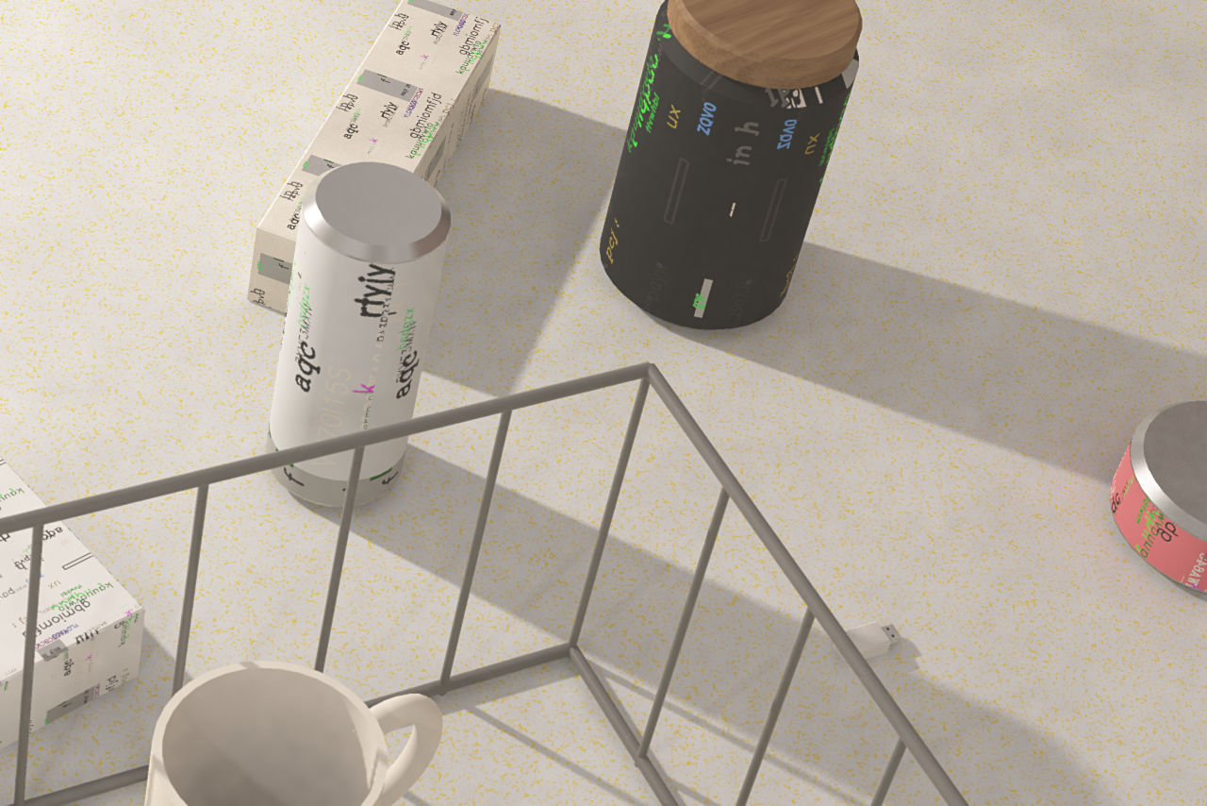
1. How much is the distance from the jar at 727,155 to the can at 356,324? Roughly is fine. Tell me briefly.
189 millimeters or so.
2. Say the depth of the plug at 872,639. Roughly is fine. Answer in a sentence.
It's 1048 millimeters away.
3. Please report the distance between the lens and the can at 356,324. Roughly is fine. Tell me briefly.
Roughly 983 millimeters.
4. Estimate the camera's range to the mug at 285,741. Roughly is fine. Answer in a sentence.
That's 914 millimeters.
